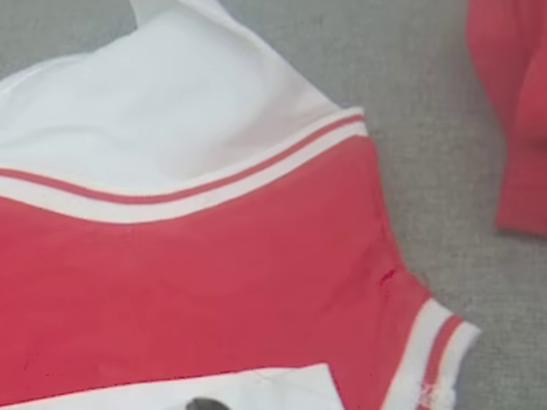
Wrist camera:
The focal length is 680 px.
Of the two, the point at (528, 175) and the point at (457, 82), which is closest to the camera?
The point at (528, 175).
camera to the garment at (126, 295) distance pls
22.2 centimeters.
How far apart, point to point, are the garment at (126, 295) and the point at (528, 175)?
11.6 centimeters.
How far is the point at (239, 263) from me, looking through this camera?
22.0 centimeters.
The point at (175, 305) and the point at (457, 82): distance?
11.5 centimeters.
Quick check: how far is the point at (348, 379) from the point at (509, 407)?
4.0 centimeters.
